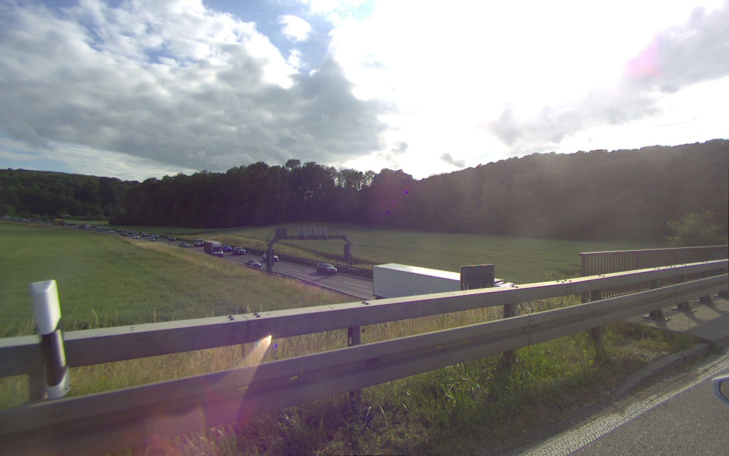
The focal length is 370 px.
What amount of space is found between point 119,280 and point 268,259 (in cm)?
1882

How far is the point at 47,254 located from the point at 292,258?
38409mm

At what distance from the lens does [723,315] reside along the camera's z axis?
6070mm

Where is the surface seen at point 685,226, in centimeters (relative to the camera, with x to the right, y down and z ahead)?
(3250, -45, 3824)

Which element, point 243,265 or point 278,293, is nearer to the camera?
point 278,293

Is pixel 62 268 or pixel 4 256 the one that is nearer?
pixel 62 268

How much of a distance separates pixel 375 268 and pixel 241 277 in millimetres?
14923

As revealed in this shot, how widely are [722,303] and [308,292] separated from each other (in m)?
29.9

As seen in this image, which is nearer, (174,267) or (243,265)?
(174,267)

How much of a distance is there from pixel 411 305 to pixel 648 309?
28.2 m

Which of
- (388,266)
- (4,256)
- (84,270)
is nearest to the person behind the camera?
(388,266)

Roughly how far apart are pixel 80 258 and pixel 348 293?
47778 mm

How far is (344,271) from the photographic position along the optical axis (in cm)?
5627

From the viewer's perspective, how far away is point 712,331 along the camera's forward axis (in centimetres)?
532

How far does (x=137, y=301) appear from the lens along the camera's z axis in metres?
28.0

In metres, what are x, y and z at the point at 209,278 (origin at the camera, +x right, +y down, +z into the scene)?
(-17.00, 4.91, 40.25)

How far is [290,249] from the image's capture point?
77428 mm

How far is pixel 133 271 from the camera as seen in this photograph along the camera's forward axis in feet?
138

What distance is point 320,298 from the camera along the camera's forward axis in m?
29.8

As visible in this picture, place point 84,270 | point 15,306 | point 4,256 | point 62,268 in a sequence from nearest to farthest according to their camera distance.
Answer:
point 15,306
point 84,270
point 62,268
point 4,256

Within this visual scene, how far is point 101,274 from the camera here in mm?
40968

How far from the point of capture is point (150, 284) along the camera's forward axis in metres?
35.0

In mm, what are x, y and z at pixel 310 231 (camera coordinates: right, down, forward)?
(-8595, 131, 56656)
